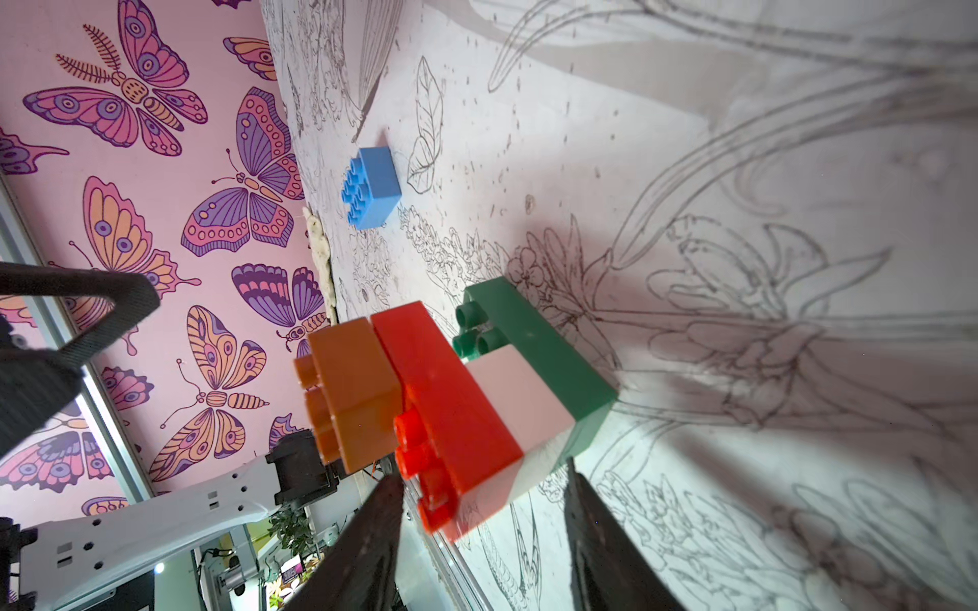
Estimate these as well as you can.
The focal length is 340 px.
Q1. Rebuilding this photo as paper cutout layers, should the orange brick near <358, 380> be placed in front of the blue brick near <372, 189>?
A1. yes

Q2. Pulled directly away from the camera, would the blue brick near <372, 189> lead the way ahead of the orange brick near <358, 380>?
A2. yes

